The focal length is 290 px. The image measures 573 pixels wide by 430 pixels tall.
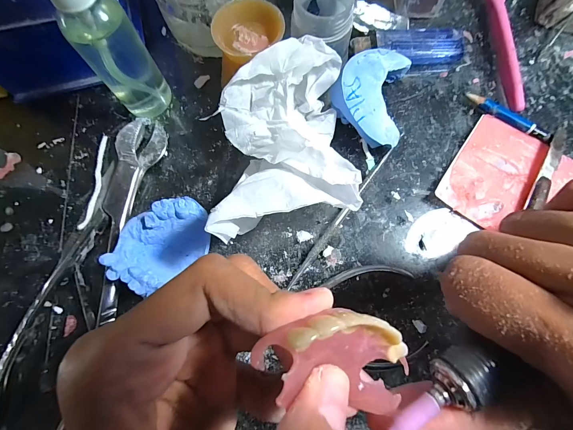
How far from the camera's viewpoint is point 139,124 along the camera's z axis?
0.208 metres

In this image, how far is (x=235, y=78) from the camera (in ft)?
0.550

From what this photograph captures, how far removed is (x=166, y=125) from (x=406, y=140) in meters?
0.173

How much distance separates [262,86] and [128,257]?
0.128m

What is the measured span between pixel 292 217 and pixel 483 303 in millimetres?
122

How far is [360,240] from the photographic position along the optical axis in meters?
0.190

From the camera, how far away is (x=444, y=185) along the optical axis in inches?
7.61

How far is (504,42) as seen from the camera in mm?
211

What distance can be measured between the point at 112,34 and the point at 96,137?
73 mm

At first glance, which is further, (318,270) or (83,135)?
(83,135)

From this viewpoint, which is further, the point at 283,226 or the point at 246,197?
the point at 283,226

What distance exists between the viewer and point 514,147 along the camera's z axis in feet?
0.653

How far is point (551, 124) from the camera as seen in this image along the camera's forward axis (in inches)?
8.15

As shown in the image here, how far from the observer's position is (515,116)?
200mm

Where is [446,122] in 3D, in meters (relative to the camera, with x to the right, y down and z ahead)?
(0.115, -0.066, 0.210)

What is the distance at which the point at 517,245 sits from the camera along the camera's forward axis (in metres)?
0.094

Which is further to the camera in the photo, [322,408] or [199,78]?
[199,78]

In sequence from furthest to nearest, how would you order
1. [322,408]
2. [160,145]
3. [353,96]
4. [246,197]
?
[160,145] > [353,96] > [246,197] > [322,408]

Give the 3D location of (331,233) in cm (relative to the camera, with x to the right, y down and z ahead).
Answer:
(2.9, 1.2, 18.5)

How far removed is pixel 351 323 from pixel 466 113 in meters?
0.204

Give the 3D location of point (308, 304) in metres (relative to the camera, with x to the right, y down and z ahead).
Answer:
(0.006, 0.025, 0.082)

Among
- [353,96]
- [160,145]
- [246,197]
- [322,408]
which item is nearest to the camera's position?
[322,408]

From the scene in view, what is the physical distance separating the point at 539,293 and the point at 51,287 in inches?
9.24
